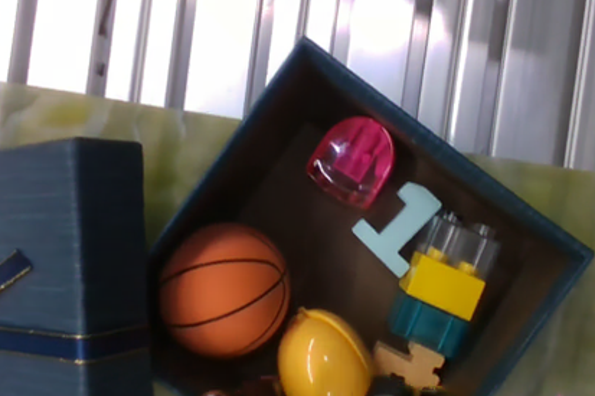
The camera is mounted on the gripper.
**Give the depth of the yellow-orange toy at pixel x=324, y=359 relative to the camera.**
29.7 cm

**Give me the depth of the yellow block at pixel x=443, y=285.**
30.1 cm

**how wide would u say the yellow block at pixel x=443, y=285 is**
1.9 cm

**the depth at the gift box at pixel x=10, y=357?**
25.0 cm

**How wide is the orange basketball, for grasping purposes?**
5.8 cm

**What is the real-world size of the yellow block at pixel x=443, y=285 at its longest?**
3.4 cm

